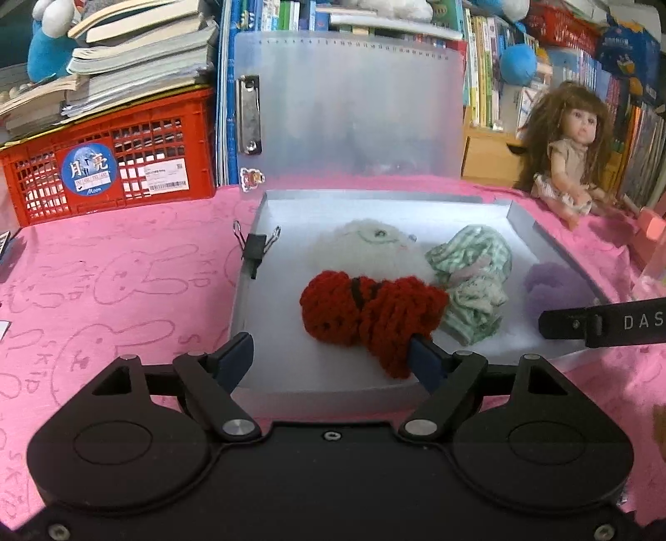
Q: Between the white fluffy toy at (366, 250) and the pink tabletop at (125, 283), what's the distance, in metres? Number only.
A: 0.213
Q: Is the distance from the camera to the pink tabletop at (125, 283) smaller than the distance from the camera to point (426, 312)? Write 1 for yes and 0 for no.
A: 0
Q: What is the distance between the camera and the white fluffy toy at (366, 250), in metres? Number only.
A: 0.222
